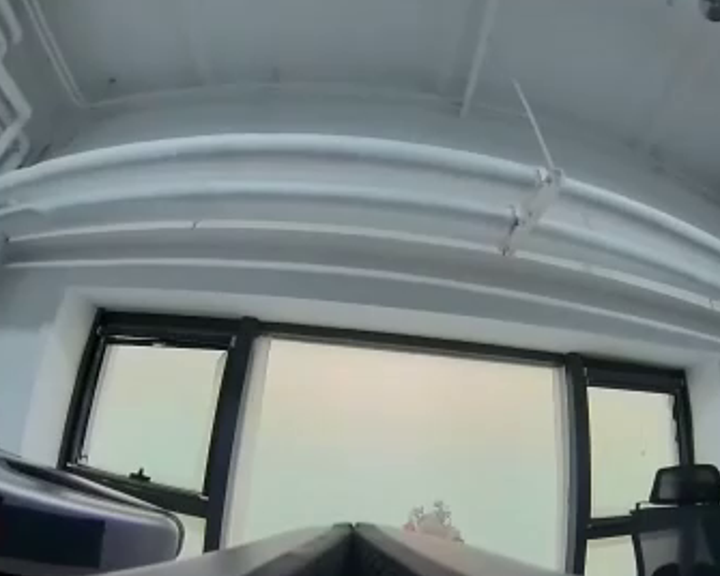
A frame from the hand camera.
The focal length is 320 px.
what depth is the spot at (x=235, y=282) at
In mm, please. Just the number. 1390
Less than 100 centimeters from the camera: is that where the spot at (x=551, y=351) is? nope
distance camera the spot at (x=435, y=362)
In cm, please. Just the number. 160.7
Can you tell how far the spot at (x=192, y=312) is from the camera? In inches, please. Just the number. 62.0
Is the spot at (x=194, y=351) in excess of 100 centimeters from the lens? yep
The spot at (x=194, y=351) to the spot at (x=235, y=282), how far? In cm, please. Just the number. 49.3
